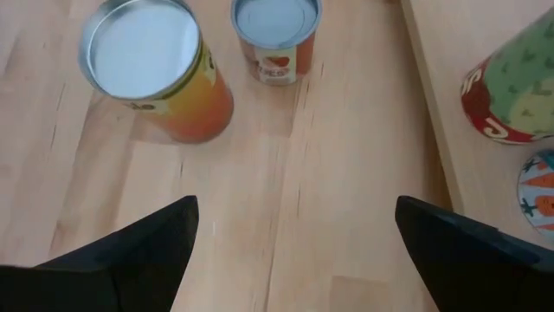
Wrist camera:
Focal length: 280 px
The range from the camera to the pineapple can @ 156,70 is 5.9 inches.
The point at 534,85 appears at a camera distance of 5.3 inches.
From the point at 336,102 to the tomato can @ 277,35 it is 3.0 inches.
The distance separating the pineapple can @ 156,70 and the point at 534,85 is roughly 7.5 inches.
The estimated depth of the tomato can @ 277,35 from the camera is 7.9 inches.
